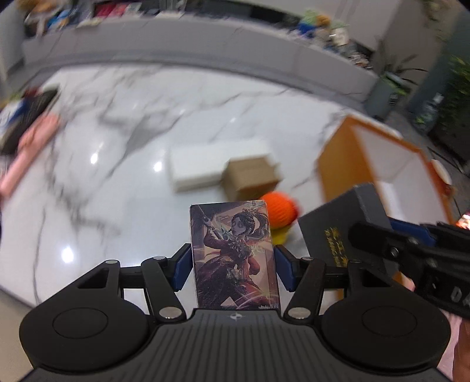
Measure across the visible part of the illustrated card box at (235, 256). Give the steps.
Real size ≈ 4.8 cm
Edge pixels: (193, 261), (273, 253)
Apparent size = √((273 − 193)² + (261 − 253)²) = 80 px
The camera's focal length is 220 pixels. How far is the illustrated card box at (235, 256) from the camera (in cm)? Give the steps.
Depth = focal length × real size / apparent size = 220 × 4.8 / 80 = 13.2 cm
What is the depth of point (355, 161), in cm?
27.2
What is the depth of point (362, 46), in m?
1.390
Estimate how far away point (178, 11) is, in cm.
120.2
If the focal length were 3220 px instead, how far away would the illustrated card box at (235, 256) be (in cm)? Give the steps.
Depth = focal length × real size / apparent size = 3220 × 4.8 / 80 = 193.2 cm
